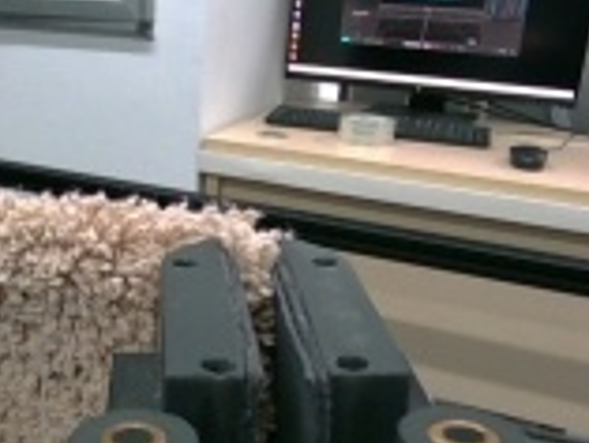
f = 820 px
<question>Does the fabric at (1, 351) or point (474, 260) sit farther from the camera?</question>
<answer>point (474, 260)</answer>
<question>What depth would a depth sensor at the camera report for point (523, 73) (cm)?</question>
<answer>170</answer>
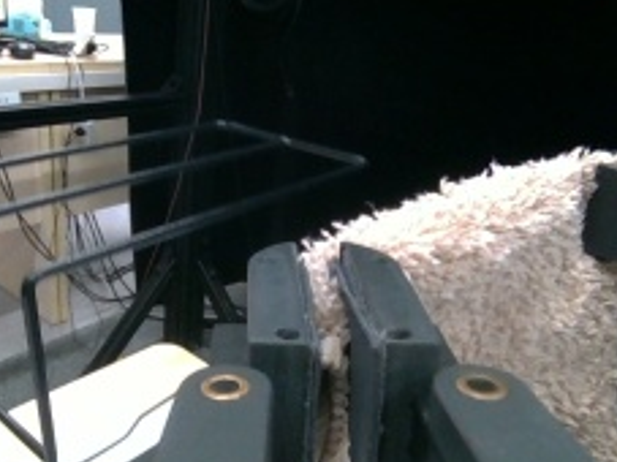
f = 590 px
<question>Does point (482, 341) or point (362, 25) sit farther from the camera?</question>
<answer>point (362, 25)</answer>
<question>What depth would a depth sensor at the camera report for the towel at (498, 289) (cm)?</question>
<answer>15</answer>
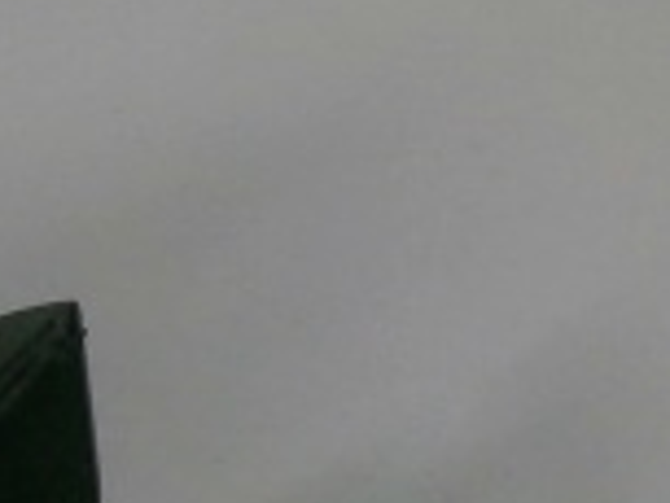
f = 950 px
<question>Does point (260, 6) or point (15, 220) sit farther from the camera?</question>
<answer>point (260, 6)</answer>
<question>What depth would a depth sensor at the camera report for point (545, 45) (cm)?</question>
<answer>20</answer>
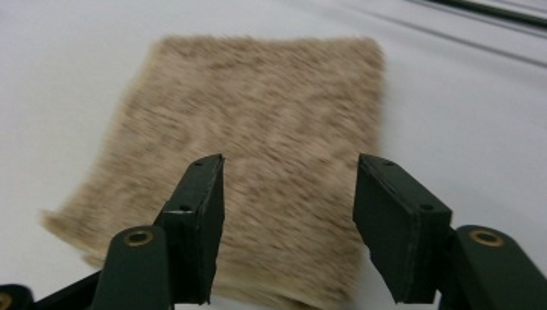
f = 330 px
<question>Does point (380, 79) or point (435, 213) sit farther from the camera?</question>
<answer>point (380, 79)</answer>
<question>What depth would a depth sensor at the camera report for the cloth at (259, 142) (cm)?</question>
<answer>17</answer>
